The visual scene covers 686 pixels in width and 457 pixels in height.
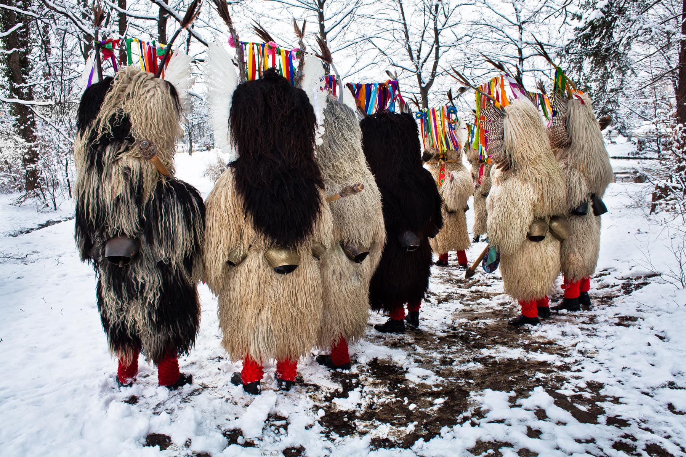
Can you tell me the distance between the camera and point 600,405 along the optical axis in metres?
2.37

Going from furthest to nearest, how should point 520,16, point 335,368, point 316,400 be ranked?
point 520,16 → point 335,368 → point 316,400

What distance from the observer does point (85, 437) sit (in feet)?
6.71

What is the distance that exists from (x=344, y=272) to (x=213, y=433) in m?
1.24

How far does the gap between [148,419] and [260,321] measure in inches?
30.6

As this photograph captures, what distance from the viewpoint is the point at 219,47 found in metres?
2.47

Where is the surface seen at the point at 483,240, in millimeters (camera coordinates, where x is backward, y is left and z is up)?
(-7930, -2748, -242)

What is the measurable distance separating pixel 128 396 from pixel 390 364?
178 centimetres

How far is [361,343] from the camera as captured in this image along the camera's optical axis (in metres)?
3.46

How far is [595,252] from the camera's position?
3.87 m

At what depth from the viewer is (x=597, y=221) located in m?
3.94

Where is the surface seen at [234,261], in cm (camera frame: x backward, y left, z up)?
(-242, 65, -20)

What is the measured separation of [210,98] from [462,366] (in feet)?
8.36

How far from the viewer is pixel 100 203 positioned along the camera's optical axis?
2.29 m

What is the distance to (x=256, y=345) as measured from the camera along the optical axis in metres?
2.39

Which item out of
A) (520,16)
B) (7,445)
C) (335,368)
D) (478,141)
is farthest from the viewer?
(520,16)

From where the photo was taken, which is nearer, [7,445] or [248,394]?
[7,445]

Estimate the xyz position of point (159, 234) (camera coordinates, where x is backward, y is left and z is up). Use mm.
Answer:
(-2328, 1049, -32)

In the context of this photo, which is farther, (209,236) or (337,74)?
(337,74)

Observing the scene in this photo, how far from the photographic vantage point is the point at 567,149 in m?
3.96

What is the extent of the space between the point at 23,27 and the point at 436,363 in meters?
8.05

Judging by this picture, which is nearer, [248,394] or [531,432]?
[531,432]

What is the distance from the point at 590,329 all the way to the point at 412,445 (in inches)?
88.9
